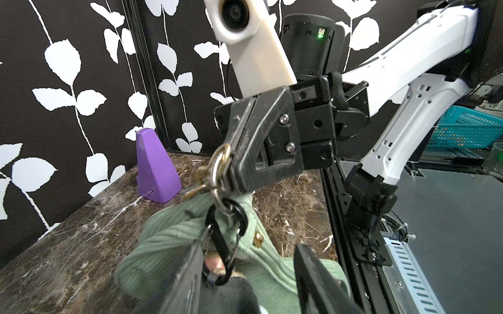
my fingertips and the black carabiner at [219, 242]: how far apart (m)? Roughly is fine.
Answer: ~0.02 m
